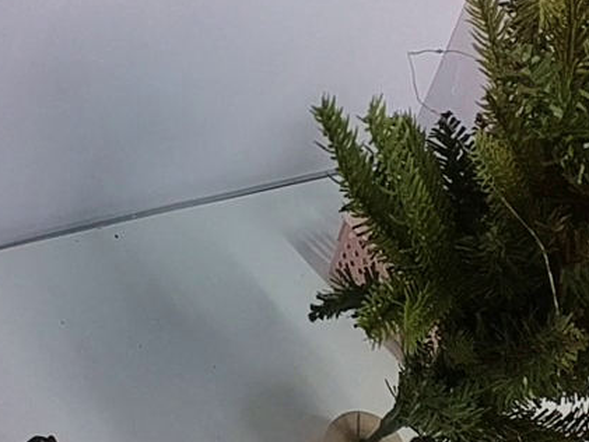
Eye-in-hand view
Prompt: Judging by depth only, is the point at (56, 255) nearer to the viewer than the point at (174, 432)? (yes/no)
Response: no

Prompt: camera to the point at (77, 157) distance pls
Measure in cm. No need to be exact.
Response: Its depth is about 48cm.

Prompt: Camera distance of the point at (209, 6) (cm)? No need to be exact.
Response: 47cm or so.

Prompt: Depth to the point at (128, 312), please. Measure in cm. No need to be exact.
Response: About 45cm from the camera.

Prompt: The point at (427, 102) and the point at (128, 312): distance (cm)? No need to be exact.
Response: I'd say 72cm.

Prompt: Which object, the point at (427, 102) or the point at (512, 179), has more distance to the camera?
Response: The point at (427, 102) is deeper.

Prompt: What's the straight distance from the point at (512, 179) over to the point at (174, 432) (cm)? No need to be exact.
Response: The distance is about 33cm.

